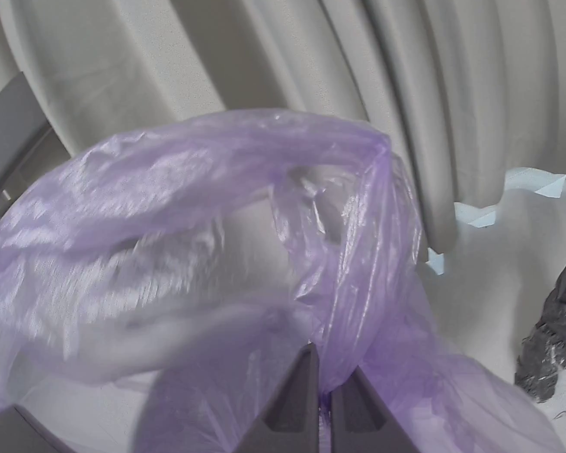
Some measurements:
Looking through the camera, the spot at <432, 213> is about 296 mm away.
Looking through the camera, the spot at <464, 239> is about 360 mm away.
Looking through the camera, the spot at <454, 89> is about 265 mm away.
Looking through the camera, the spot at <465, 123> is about 288 mm away.
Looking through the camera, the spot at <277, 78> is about 267 mm away.
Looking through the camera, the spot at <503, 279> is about 258 mm away.
